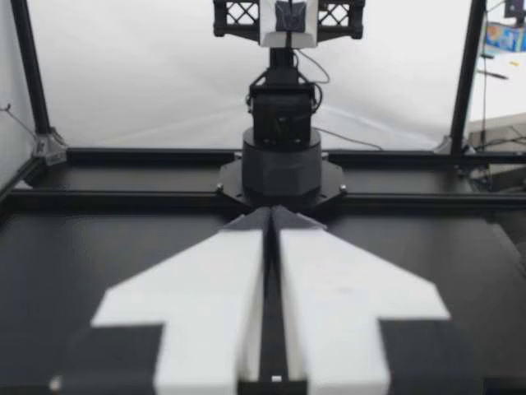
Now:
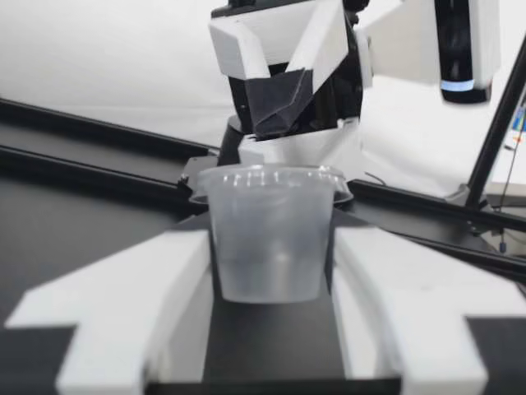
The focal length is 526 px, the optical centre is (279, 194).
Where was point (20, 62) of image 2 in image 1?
[72, 113]
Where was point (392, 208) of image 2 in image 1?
[389, 169]
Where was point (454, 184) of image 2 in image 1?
[440, 136]
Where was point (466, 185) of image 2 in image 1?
[448, 136]
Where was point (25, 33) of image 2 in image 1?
[71, 89]
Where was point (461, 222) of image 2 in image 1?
[449, 168]
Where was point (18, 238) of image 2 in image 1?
[117, 260]
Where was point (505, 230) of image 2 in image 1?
[490, 165]
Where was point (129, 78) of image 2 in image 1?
[158, 104]
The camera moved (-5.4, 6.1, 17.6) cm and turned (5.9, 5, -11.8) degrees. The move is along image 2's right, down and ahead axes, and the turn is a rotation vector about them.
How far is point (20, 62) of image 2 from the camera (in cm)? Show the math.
Same point in image 1: (72, 113)
Lens distortion: small
Without the rotation = (72, 113) rotated by (-5.9, -5, 11.8) degrees = (37, 119)
Disparity in y = 119 - 62 = 57 px
Pixels from centre = 119 - 194 = -75 px
Depth = (focal length · move down - pixels from centre · move ahead) / disparity = (526 · 6.1 - (-75) · 17.6) / 57 = (3208.6 - (-1320)) / 57 = 4528.6 / 57 = 79.4 cm
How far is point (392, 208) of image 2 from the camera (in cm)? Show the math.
Same point in image 1: (389, 169)
Lens distortion: small
Without the rotation = (389, 169) rotated by (-5.9, -5, 11.8) degrees = (340, 241)
Disparity in x = 340 - 392 = -52 px
Pixels from centre = 340 - 279 = 61 px
Depth = (focal length · move right - pixels from centre · move ahead) / disparity = (526 · (-5.4) - 61 · 17.6) / (-52) = (-2840.4 - 1073.6) / (-52) = -3914 / (-52) = 75.3 cm
